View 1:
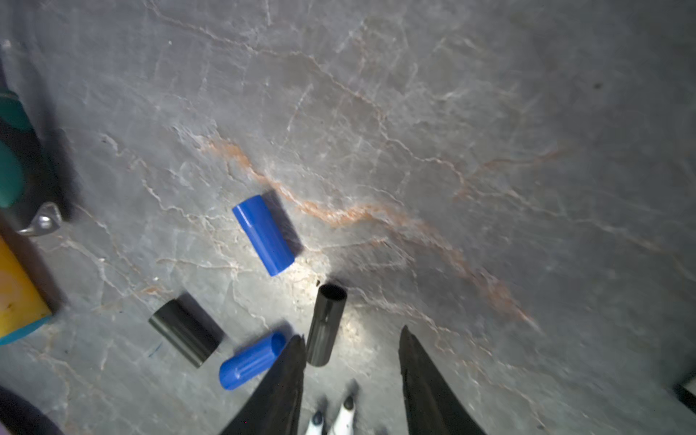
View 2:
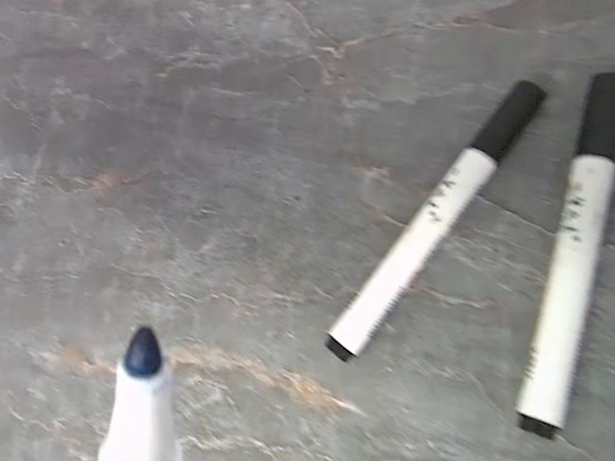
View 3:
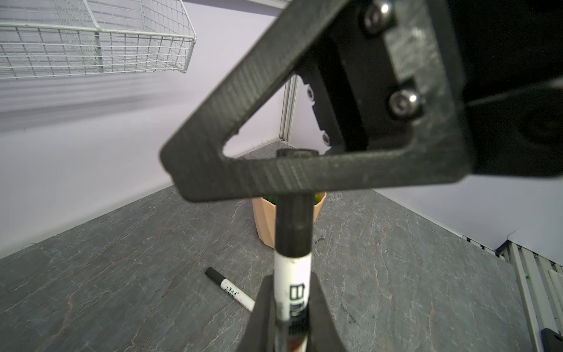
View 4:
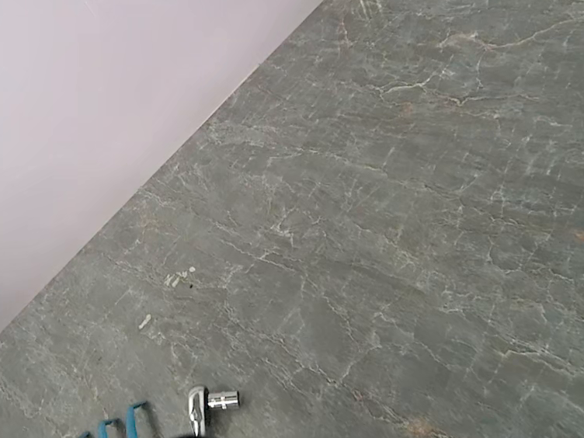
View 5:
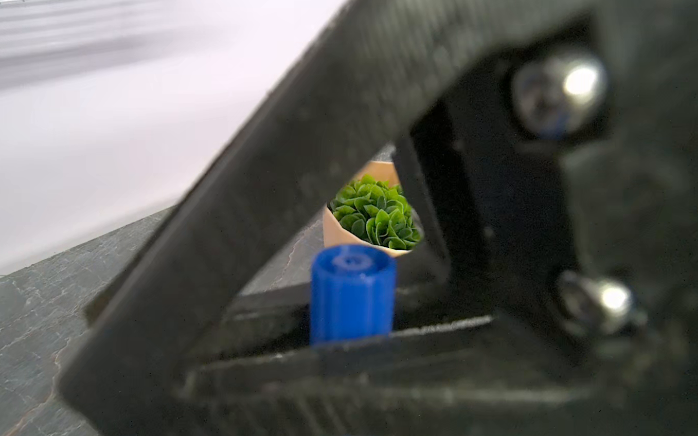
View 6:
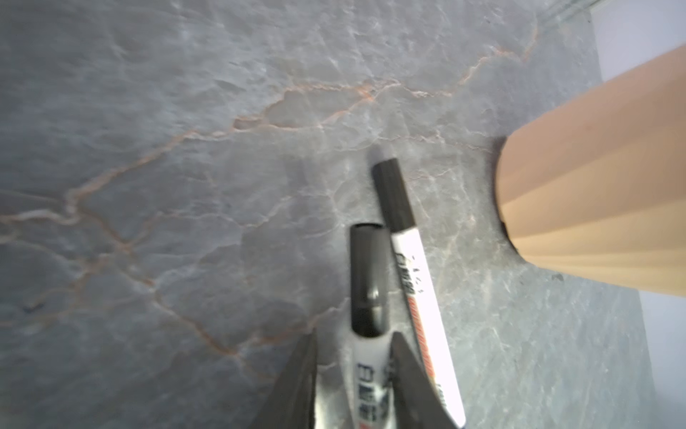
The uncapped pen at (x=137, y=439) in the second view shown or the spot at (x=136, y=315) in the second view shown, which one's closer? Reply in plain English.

It looks like the uncapped pen at (x=137, y=439) in the second view shown is nearer.

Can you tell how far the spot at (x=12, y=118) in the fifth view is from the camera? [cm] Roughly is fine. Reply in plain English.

It's about 35 cm away.

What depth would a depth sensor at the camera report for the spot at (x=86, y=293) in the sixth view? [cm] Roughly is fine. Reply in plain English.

Depth: 7 cm.

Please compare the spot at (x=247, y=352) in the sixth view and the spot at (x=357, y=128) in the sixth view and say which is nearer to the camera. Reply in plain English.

Going with the spot at (x=247, y=352) in the sixth view.

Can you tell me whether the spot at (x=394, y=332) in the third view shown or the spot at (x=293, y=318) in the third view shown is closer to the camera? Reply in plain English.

The spot at (x=293, y=318) in the third view shown is the nearer one.

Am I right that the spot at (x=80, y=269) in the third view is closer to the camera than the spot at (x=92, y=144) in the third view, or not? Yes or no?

Yes.

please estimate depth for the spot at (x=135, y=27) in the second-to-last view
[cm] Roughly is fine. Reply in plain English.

It's roughly 40 cm from the lens.

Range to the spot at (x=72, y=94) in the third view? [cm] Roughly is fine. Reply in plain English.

Maybe 33 cm.

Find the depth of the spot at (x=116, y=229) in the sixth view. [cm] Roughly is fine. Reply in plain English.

About 7 cm from the camera.

